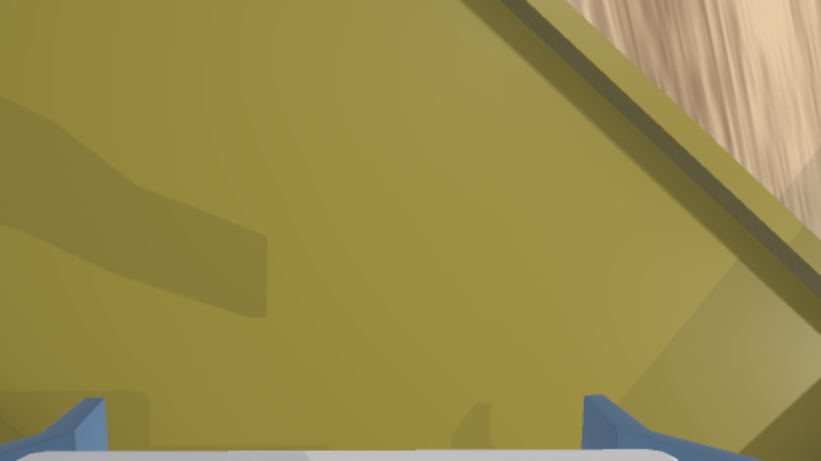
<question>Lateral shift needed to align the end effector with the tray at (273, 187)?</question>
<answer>left 0.7 in</answer>
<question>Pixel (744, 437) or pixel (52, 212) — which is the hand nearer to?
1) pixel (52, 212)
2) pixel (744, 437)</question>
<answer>1</answer>
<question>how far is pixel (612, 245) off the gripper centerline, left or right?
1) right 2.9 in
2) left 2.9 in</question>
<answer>1</answer>
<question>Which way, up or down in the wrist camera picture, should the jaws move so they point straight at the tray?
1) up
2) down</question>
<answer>1</answer>
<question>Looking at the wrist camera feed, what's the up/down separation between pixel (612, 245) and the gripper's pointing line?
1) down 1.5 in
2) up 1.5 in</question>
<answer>2</answer>
